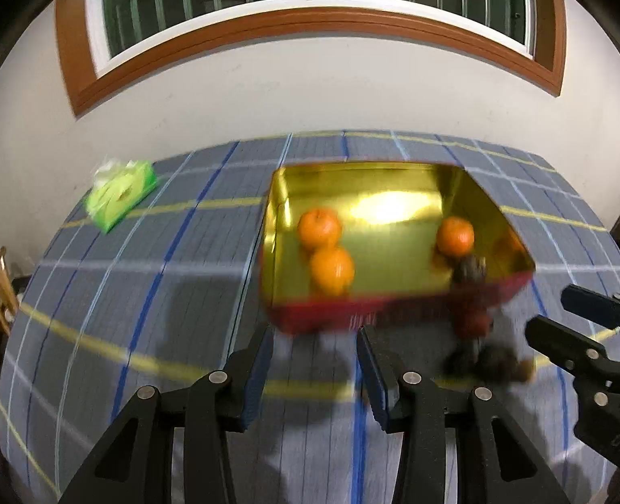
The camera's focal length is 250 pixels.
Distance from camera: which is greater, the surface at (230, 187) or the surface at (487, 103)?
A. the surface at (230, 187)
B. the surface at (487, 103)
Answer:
B.
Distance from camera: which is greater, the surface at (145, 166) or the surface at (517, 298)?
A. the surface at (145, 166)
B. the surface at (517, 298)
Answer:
A.
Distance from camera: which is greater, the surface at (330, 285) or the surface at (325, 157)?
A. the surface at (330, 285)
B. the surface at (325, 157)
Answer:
B.
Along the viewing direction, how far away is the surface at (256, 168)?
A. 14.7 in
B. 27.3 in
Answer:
A.
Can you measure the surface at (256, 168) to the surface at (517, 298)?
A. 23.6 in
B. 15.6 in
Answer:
B.
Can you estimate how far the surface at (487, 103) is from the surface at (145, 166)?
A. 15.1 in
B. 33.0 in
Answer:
B.
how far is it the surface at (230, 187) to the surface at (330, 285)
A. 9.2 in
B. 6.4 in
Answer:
A.
